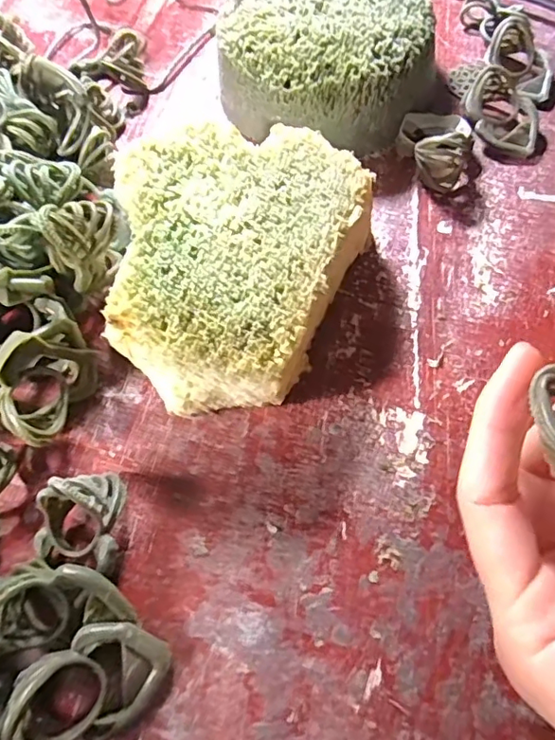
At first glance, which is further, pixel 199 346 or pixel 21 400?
pixel 21 400

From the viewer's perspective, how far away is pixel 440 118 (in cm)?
23.6

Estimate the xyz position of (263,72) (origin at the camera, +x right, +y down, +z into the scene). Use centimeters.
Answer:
(-0.7, -13.3, 22.5)

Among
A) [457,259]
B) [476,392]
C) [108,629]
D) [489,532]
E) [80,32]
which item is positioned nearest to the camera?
[489,532]

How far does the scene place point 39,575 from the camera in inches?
7.20

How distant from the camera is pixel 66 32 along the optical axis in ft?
0.986

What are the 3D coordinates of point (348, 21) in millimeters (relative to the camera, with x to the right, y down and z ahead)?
(32, -159, 223)

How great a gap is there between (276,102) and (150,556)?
0.192 metres

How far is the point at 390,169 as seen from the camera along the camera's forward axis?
0.806 feet

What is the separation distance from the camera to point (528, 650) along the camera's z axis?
0.437 feet

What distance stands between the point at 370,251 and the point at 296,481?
0.340ft

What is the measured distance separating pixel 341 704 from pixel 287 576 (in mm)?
39

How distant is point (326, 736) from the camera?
0.175 m

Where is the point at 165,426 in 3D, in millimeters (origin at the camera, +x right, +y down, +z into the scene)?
(-42, 21, 215)

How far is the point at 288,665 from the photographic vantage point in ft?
0.600

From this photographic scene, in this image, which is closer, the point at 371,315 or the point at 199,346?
the point at 199,346

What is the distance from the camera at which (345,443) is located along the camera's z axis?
0.204 metres

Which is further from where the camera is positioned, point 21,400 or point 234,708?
point 21,400

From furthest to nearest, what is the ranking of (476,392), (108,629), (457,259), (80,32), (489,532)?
1. (80,32)
2. (457,259)
3. (476,392)
4. (108,629)
5. (489,532)

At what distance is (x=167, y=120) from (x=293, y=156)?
105mm

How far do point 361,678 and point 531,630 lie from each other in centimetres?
6.6

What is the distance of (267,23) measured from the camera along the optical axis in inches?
9.01

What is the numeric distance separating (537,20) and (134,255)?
0.265 m
